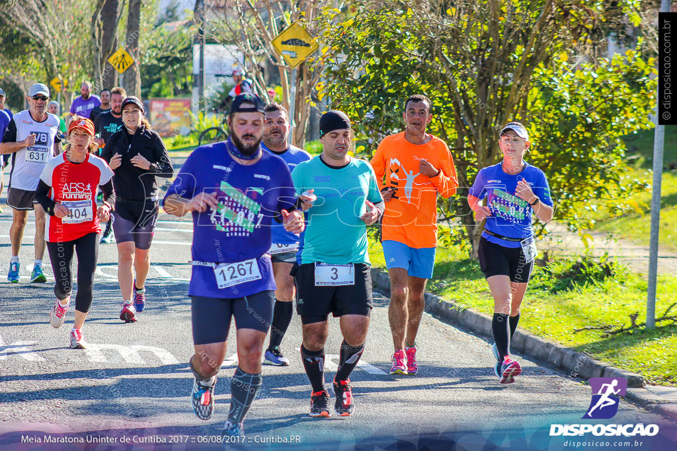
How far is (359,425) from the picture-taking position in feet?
34.7

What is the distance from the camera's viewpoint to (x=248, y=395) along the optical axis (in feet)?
30.6

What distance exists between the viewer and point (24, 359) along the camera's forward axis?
42.5 feet

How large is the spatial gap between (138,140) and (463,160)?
7231 millimetres

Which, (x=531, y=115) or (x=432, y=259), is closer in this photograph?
(x=432, y=259)

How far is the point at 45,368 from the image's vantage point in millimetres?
12578

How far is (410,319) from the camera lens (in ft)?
45.9

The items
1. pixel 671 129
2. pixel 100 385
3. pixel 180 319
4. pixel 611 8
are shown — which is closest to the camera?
pixel 100 385

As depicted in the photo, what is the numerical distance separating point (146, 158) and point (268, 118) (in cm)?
277

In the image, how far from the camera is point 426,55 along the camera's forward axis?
21094 millimetres

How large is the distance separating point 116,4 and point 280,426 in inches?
1694

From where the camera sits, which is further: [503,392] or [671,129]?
[671,129]

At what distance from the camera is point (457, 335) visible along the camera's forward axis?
1678 cm

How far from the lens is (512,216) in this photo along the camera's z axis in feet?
43.0

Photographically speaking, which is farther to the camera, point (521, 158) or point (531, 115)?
point (531, 115)

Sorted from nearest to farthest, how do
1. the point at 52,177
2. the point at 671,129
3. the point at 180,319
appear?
the point at 52,177 → the point at 180,319 → the point at 671,129

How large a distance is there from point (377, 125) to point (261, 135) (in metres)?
11.9

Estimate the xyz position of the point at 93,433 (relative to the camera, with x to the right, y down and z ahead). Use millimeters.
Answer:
(-1472, 1252, 9727)

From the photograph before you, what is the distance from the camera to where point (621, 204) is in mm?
22328

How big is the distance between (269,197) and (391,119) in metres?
11.6

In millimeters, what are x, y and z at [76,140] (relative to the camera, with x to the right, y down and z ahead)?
(-2250, -732, 13891)

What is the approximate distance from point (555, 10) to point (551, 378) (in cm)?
759

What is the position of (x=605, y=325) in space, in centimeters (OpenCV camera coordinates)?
(265, 100, 1606)
